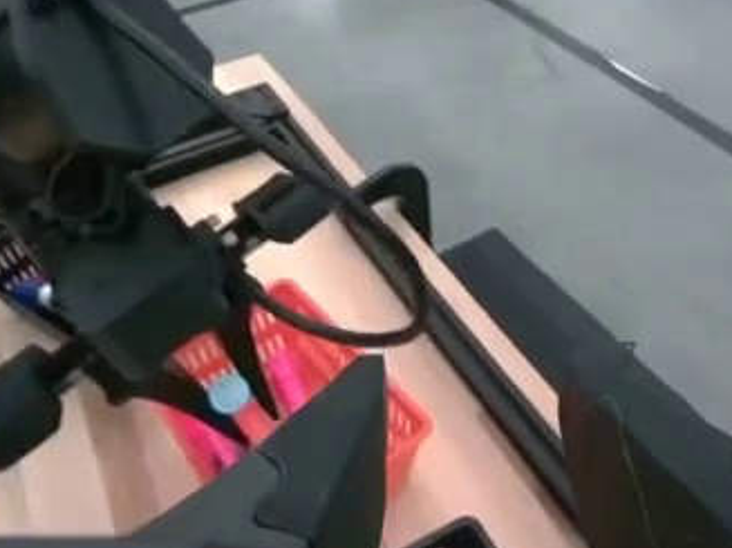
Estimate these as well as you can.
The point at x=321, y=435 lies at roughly 7.9cm from the camera.
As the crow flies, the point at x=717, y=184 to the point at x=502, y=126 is 62.1cm.
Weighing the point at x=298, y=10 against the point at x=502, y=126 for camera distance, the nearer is the point at x=502, y=126.
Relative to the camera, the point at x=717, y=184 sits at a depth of 186.0cm.
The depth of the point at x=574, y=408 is 9.6cm.
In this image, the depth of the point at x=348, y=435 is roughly 7.9cm.
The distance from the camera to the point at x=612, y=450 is 8.3cm.
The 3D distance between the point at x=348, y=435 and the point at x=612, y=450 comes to 3.1cm.
